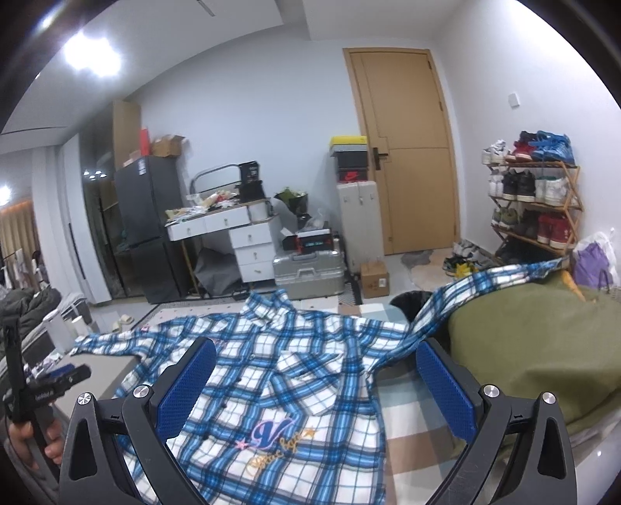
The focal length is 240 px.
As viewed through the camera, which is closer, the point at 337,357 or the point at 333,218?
the point at 337,357

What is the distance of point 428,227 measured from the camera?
6.800ft

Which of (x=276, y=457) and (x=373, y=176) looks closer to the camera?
(x=276, y=457)

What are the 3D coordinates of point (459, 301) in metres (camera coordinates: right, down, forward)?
(0.196, 0.047, 0.285)

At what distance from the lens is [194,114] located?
70.91 inches

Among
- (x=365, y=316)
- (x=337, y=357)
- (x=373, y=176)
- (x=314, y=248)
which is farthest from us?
(x=373, y=176)

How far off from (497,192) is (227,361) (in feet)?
4.932

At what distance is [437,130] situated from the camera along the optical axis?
5.897ft

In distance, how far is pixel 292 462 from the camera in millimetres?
233

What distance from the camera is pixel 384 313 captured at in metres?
0.559

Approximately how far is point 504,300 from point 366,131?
204.2cm

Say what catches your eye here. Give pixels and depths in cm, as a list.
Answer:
- checked cloth (411, 427): 26.1 cm

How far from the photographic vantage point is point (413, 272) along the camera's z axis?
1.696 meters

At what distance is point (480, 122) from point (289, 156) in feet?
5.543

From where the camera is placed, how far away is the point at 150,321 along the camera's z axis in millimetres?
1608

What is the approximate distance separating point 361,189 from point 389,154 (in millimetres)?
706

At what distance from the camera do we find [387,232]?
2110 mm

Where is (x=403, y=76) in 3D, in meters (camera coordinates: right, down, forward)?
(0.844, -1.849, 1.654)
